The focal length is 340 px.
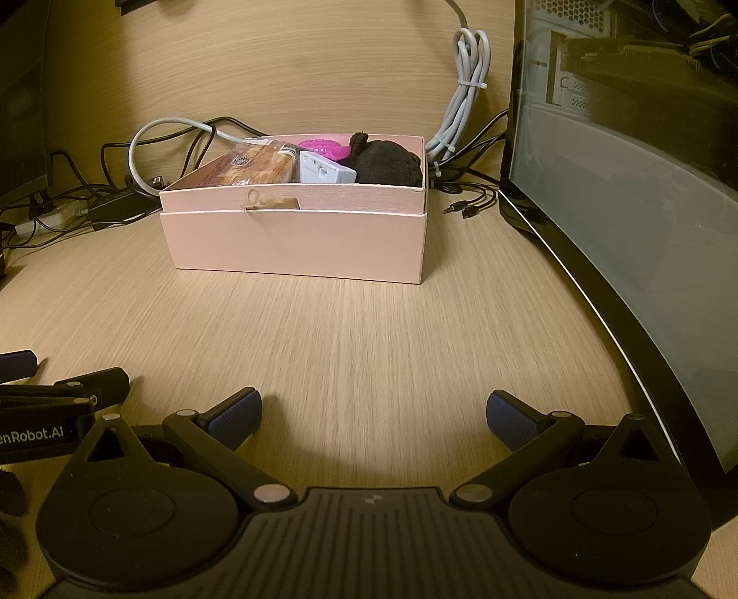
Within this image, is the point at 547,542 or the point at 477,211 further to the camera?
the point at 477,211

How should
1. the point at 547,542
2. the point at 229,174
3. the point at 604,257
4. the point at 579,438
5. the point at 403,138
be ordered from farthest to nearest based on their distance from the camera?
the point at 403,138
the point at 229,174
the point at 604,257
the point at 579,438
the point at 547,542

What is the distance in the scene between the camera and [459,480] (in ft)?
0.40

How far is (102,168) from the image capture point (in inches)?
14.18

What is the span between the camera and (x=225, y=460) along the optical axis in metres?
0.07

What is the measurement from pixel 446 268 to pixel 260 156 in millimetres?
176

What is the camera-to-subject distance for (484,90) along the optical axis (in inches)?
12.84

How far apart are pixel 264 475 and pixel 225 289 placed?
187 millimetres

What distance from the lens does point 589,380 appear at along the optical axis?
0.16 meters

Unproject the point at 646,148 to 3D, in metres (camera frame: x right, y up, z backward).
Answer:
(0.149, 0.094, -0.129)

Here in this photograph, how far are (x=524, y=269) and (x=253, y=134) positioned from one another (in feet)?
1.14

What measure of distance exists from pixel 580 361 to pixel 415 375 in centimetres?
9.7

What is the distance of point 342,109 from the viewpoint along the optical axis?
35.1 centimetres

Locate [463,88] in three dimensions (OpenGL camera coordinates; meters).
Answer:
(0.092, 0.246, -0.300)

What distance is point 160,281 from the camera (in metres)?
0.23

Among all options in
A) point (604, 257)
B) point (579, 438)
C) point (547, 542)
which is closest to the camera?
point (547, 542)

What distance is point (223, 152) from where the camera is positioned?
0.38 meters

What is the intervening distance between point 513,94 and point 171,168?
0.43 metres

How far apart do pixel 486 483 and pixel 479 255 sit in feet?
0.74

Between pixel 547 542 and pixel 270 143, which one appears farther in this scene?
pixel 270 143

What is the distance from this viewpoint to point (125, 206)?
1.107 feet

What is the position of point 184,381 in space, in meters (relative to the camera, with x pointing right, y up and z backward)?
(-0.101, -0.033, -0.158)

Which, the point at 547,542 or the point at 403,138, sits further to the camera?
the point at 403,138
